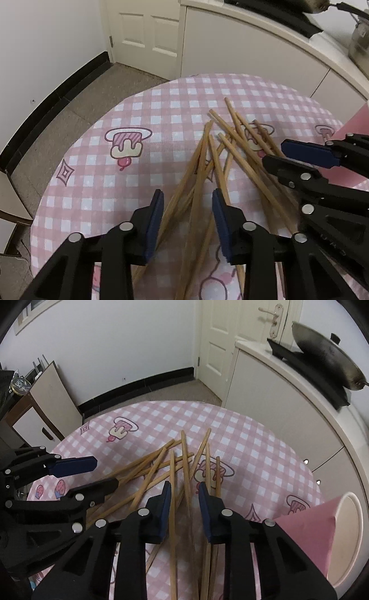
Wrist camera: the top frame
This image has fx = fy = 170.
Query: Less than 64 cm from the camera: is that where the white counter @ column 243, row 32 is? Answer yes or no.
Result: yes
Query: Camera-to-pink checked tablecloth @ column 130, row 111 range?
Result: 20.6 cm
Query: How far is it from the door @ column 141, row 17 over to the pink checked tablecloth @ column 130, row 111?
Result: 111.1 cm
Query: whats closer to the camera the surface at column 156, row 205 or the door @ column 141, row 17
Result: the surface at column 156, row 205
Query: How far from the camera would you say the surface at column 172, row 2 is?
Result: 73.5 cm
